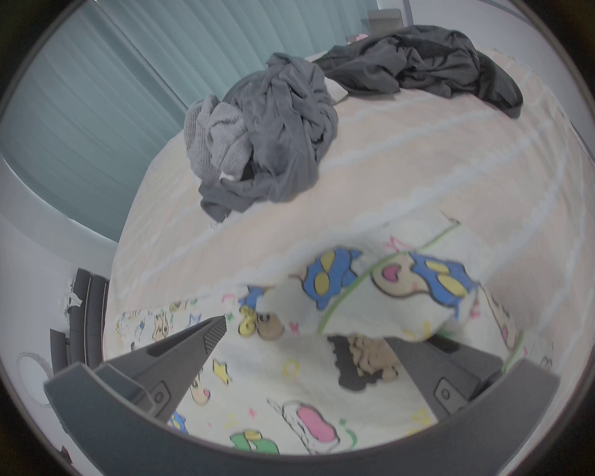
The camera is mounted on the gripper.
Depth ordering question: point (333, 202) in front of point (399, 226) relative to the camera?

No

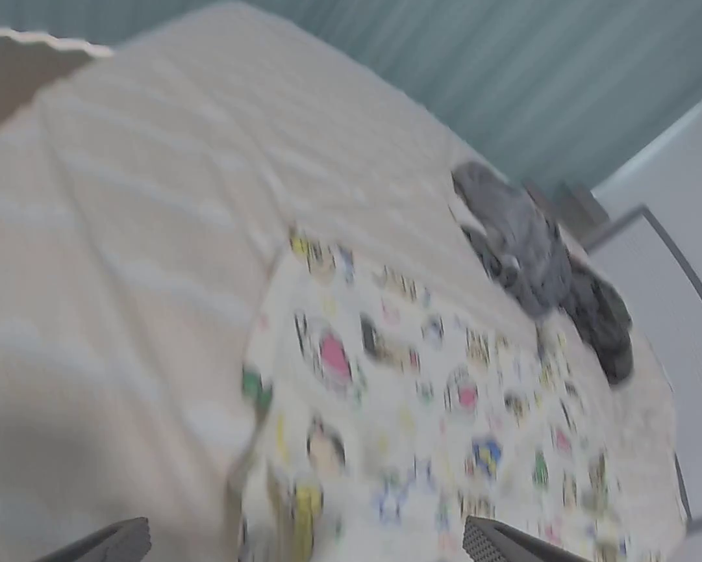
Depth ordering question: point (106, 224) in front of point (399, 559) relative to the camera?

No

